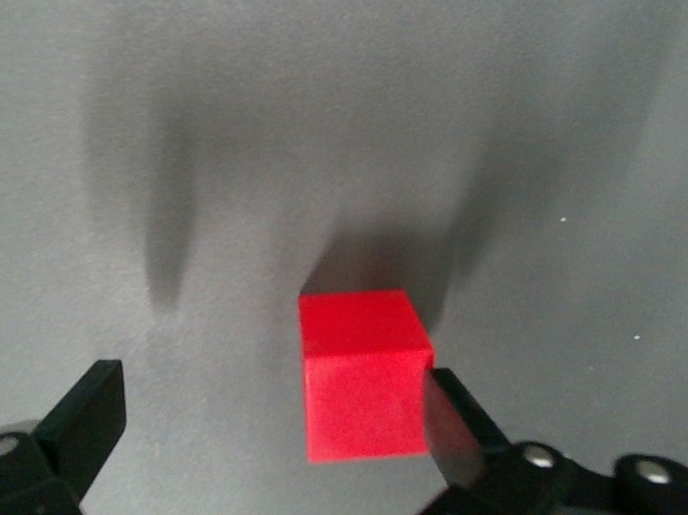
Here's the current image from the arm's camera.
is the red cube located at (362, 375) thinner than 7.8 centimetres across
Yes
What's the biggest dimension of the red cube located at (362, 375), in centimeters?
4.7 centimetres
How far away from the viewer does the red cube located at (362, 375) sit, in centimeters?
13.7 centimetres
